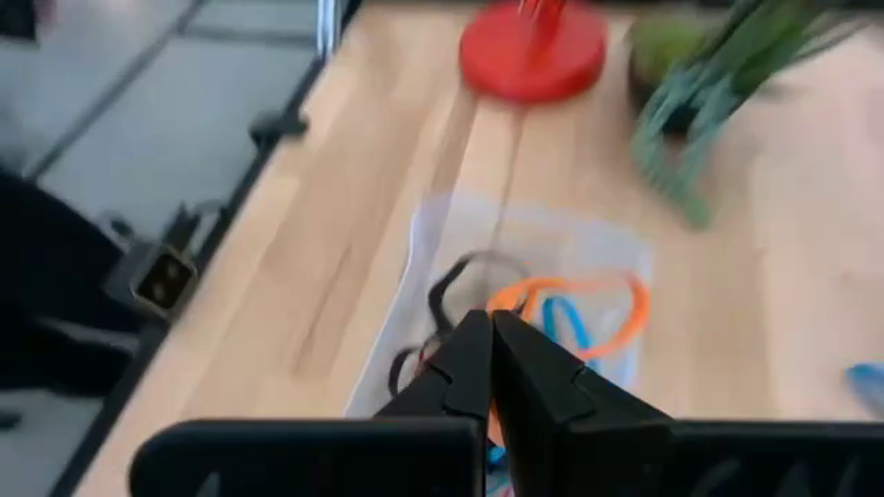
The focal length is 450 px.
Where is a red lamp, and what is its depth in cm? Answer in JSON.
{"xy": [532, 42], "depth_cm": 42.7}
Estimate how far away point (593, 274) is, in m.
0.327
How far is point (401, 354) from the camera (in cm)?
29.0
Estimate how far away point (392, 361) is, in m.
0.287
